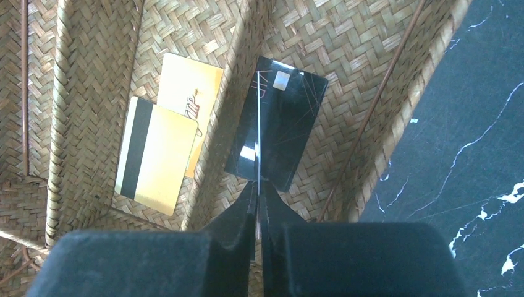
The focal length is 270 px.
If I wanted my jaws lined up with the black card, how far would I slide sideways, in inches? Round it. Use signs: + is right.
1
